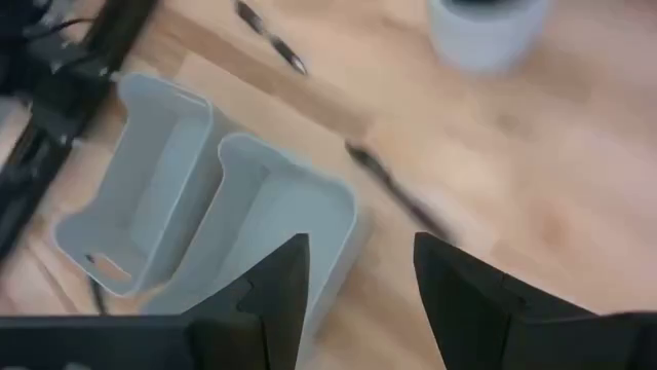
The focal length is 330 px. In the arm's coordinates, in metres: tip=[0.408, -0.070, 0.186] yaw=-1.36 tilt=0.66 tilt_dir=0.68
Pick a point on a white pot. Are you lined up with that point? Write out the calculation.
White pot: at (482, 35)
Where the gripper would land if it went straight down: (417, 255)
Gap right in the image ≈ 0.064 m
Gap up in the image ≈ 0.164 m
Image right, in the arm's axes = (cos(yaw), sin(yaw)) = (cos(-1.36), sin(-1.36)) = (0.209, -0.978)
Image up, in the arm's axes = (-sin(yaw), cos(yaw)) = (0.978, 0.209)
Move = gap right × image right + gap up × image up = 0.064 × (0.209, -0.978) + 0.164 × (0.978, 0.209) = (0.174, -0.028) m
Target = tip + move = (0.408, -0.070) + (0.174, -0.028) = (0.582, -0.098) m
Length of the move = √(0.174² + (-0.028)²) = 0.176 m
Lined up (within 0.02 m)? 0.176 ≥ 0.02, so no
